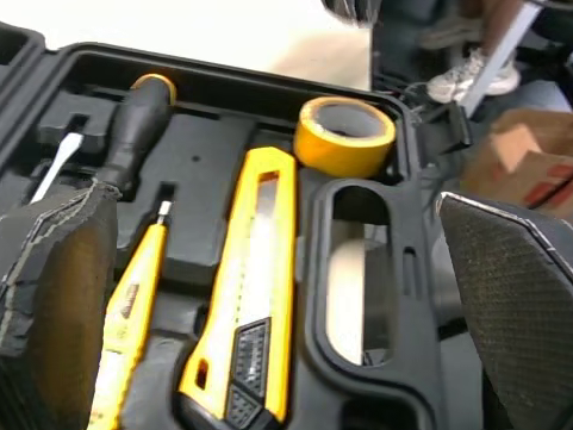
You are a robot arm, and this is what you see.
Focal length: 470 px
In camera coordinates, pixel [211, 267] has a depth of 0.18 m.
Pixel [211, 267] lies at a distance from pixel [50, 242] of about 0.12 m.
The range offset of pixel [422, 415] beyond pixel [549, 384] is 0.08 m.
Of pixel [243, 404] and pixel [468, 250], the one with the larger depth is pixel [243, 404].
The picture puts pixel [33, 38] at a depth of 0.24 m.
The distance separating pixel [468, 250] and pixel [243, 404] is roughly 0.09 m.
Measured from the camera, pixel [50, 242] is 0.06 m away.
